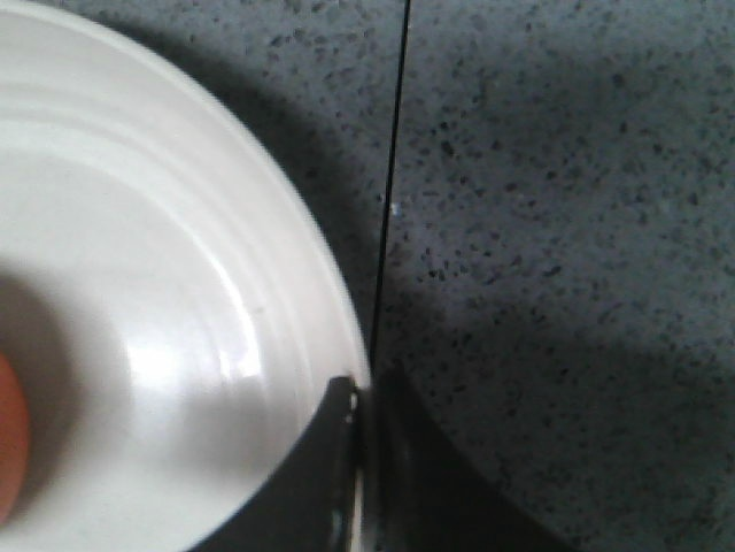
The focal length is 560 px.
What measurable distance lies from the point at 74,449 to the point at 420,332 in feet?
0.30

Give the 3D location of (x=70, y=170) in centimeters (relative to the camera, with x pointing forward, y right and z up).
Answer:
(14.0, -7.2, 2.3)

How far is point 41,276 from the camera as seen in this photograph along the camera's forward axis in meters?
0.14

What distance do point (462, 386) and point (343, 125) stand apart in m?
0.07

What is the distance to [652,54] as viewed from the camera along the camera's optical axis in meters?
0.14

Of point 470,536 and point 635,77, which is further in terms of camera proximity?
point 635,77

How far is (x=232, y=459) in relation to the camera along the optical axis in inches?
5.51

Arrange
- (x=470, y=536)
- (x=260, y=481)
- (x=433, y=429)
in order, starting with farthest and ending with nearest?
1. (x=260, y=481)
2. (x=433, y=429)
3. (x=470, y=536)

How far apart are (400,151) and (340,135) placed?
0.052ft

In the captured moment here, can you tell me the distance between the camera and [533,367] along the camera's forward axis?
0.14 m

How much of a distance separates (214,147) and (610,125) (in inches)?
3.77

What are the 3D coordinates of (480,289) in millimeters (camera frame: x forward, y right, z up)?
(142, 29, -7)

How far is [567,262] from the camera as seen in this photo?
0.14 m

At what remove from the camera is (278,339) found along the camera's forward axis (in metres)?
0.14

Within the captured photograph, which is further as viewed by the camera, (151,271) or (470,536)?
(151,271)

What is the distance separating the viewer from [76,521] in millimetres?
142

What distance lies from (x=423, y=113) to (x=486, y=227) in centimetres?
3.3

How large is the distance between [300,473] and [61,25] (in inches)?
4.55

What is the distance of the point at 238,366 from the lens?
0.455 feet

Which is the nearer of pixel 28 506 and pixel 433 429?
pixel 433 429

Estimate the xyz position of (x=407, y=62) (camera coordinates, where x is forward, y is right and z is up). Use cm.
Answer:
(14.3, 1.1, 5.0)

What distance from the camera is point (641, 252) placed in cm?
14.0

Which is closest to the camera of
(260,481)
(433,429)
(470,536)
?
(470,536)
